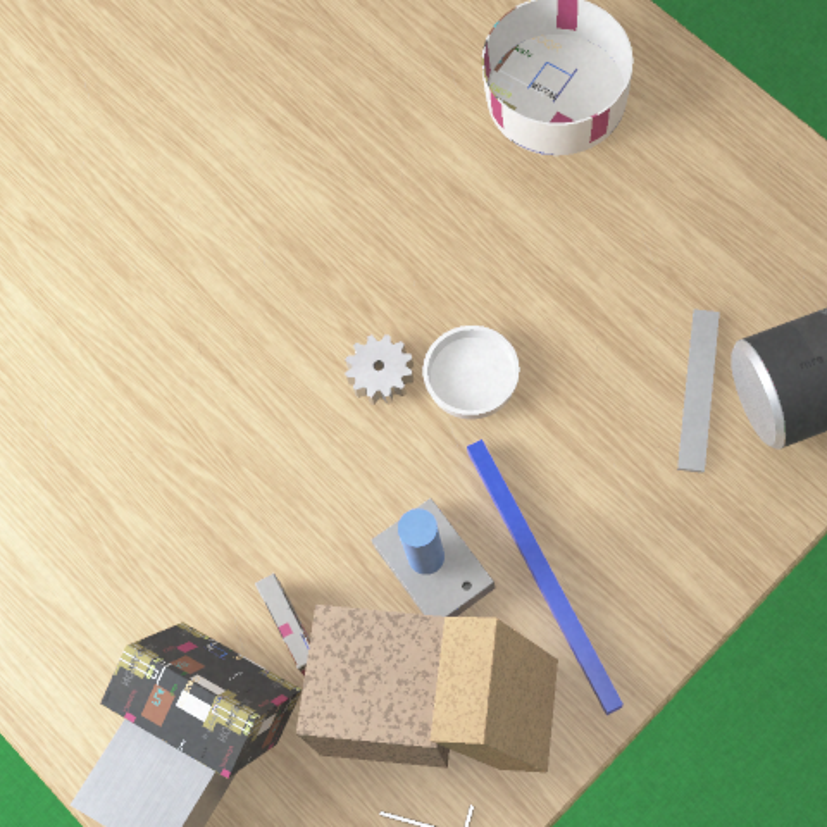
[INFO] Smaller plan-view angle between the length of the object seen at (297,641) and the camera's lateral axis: 62 deg
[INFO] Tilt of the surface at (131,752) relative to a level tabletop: 0 deg
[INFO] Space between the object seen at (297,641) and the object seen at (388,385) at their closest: 13 cm
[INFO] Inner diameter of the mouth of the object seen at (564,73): 10 cm
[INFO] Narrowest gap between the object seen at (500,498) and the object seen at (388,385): 6 cm
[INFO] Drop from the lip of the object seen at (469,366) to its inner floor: 1 cm
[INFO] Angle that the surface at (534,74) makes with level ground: 0 deg
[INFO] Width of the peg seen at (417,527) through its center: 2 cm
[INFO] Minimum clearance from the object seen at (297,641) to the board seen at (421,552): 6 cm
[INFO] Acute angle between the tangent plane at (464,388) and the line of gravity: 90 deg
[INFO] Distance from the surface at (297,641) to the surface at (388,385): 18 cm
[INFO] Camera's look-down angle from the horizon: 69 deg
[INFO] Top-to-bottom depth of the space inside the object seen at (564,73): 4 cm
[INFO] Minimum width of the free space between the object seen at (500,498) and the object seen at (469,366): 2 cm
